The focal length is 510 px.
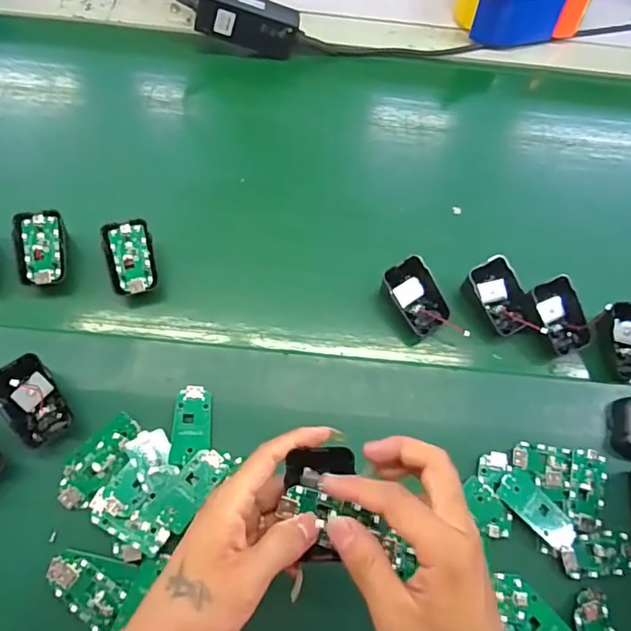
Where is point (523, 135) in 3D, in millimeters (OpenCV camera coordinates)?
(246, -216, 595)

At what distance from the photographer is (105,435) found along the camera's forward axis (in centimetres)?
42.3

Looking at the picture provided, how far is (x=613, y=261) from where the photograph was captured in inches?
22.75

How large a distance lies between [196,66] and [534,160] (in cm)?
43.4

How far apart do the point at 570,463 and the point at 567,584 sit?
0.092 metres

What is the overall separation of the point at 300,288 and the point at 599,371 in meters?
0.396

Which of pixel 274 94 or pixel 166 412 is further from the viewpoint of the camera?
pixel 274 94

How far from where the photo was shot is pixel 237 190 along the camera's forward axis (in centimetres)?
69.4

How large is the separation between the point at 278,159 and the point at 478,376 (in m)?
0.406

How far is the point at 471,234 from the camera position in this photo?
0.650m

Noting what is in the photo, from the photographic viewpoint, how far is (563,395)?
46.3 cm

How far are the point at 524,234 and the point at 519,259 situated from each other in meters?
0.030

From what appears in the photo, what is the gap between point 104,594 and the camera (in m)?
0.392

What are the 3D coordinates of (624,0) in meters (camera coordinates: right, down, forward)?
(0.417, -0.427, 0.665)

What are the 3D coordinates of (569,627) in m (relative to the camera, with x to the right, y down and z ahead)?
(0.193, 0.235, 0.404)

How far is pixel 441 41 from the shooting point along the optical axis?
0.632 m

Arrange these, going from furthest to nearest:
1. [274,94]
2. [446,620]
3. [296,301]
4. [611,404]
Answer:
[296,301]
[274,94]
[611,404]
[446,620]

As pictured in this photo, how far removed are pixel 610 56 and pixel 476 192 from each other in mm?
268

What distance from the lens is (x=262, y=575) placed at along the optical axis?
28.9cm

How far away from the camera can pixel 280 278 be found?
0.735 metres

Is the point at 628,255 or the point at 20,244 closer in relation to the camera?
the point at 20,244

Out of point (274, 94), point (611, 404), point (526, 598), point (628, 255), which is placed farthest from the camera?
point (274, 94)
